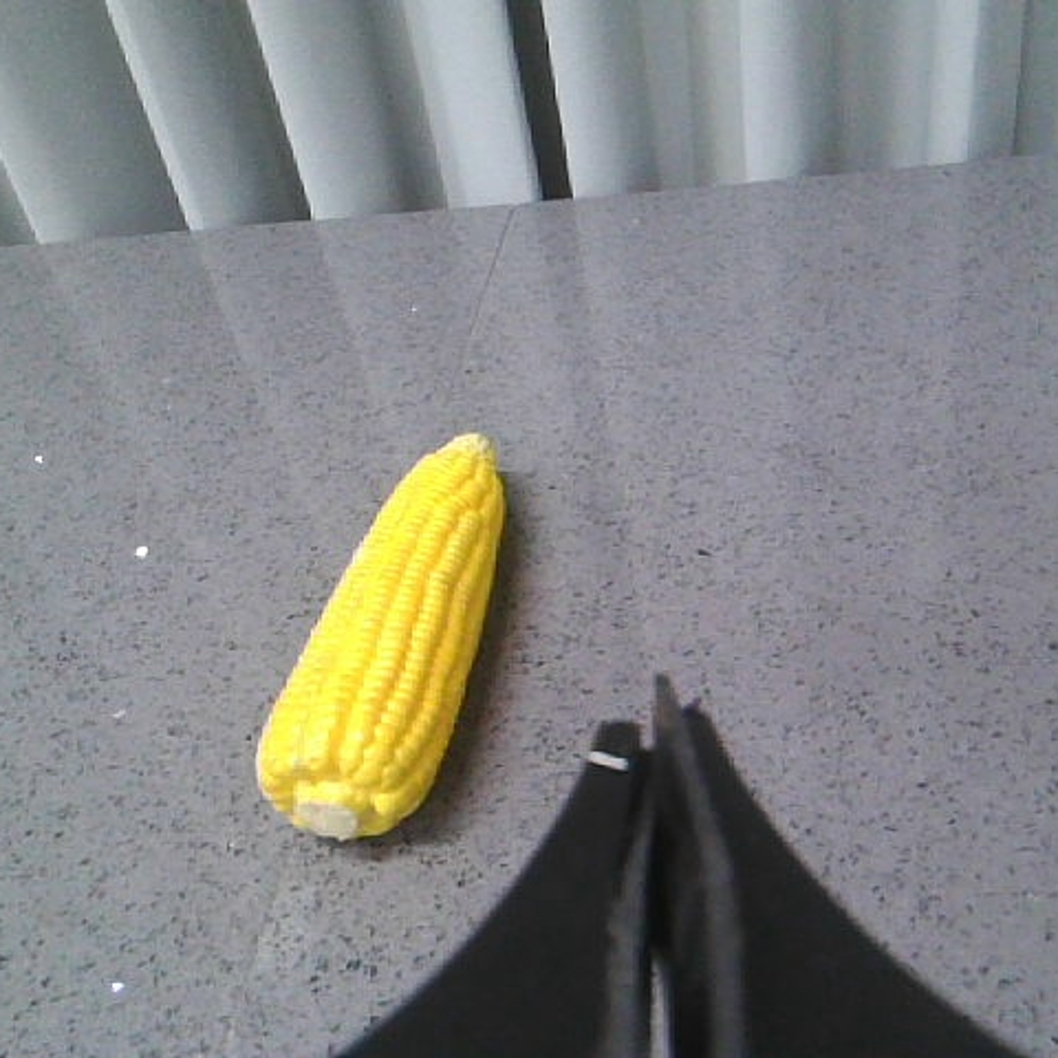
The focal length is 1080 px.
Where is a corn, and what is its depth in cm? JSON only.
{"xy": [353, 739], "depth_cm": 29.9}
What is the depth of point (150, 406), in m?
0.547
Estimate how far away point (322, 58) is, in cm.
67.7
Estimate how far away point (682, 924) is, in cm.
8.2
